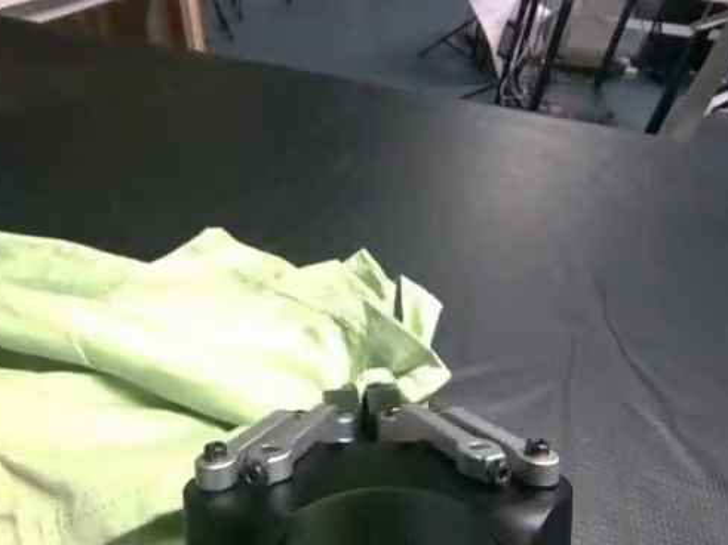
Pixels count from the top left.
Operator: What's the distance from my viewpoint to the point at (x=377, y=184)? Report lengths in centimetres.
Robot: It's roughly 39.7 centimetres from the lens.
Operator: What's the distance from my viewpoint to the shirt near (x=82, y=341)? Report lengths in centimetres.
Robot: It's roughly 24.5 centimetres from the lens.
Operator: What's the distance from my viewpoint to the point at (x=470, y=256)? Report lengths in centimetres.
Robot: It's roughly 33.8 centimetres from the lens.
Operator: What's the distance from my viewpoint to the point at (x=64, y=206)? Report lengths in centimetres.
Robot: It's roughly 34.2 centimetres from the lens.
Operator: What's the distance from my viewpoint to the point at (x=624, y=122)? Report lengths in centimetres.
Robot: It's roughly 266.3 centimetres from the lens.
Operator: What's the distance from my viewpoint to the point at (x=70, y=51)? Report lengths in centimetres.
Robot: It's roughly 56.6 centimetres from the lens.
